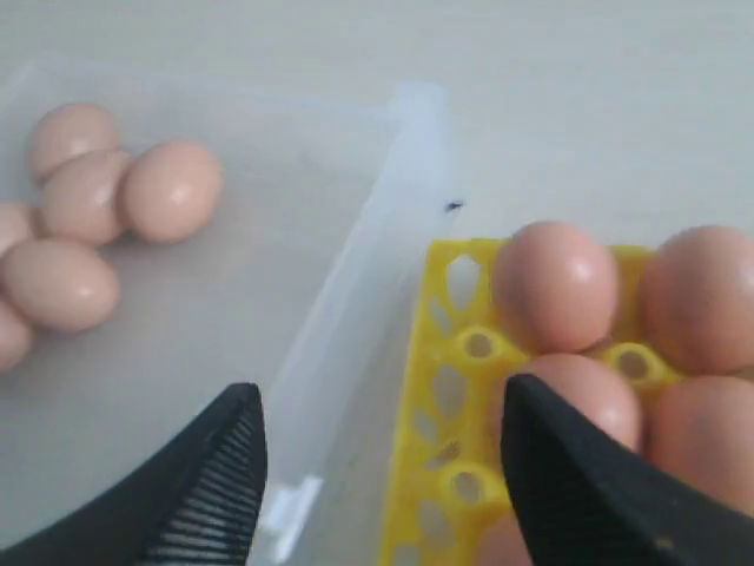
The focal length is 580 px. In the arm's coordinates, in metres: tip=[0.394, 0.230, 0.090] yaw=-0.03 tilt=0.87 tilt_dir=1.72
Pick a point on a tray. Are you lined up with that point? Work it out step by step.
Tray: at (430, 388)
Going straight down, the gripper lands at: (424, 478)
Gap right in the image ~ 0.003 m
Gap up in the image ~ 0.029 m
Image right, in the arm's axes = (cos(yaw), sin(yaw)) = (cos(-0.03), sin(-0.03)) = (1.000, -0.030)
Image up, in the arm's axes = (-sin(yaw), cos(yaw)) = (0.030, 1.000)
Move = gap right * image right + gap up * image up = 0.003 * (1.000, -0.030) + 0.029 * (0.030, 1.000) = (0.004, 0.029) m
Goal = tip + move = (0.394, 0.230) + (0.004, 0.029) = (0.398, 0.259) m
Distance to move = sqrt(0.004**2 + 0.029**2) = 0.029 m
Lined up (within 0.02 m)? 0.029 >= 0.02, so no
